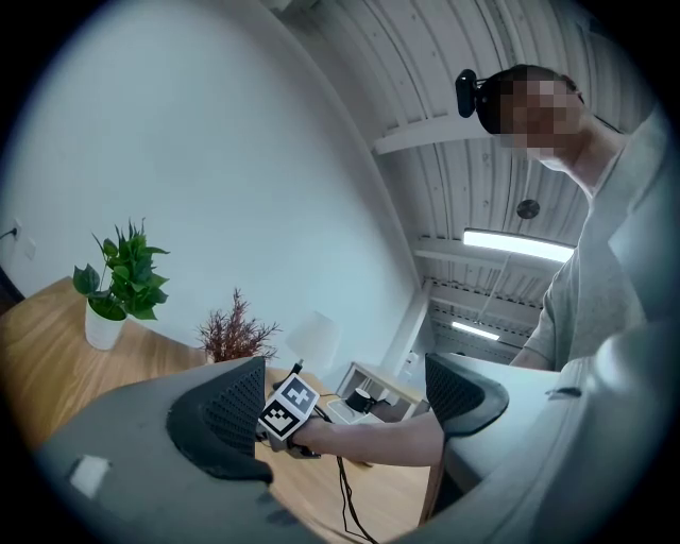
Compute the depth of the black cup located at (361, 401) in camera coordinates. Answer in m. 0.54 meters
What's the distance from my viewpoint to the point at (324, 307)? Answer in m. 1.50 meters
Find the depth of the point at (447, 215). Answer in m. 1.88 meters
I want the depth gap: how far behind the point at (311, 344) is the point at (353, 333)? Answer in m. 1.35 meters
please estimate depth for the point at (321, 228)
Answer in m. 1.32 meters
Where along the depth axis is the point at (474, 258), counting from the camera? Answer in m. 1.88 meters
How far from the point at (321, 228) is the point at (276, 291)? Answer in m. 0.62 meters
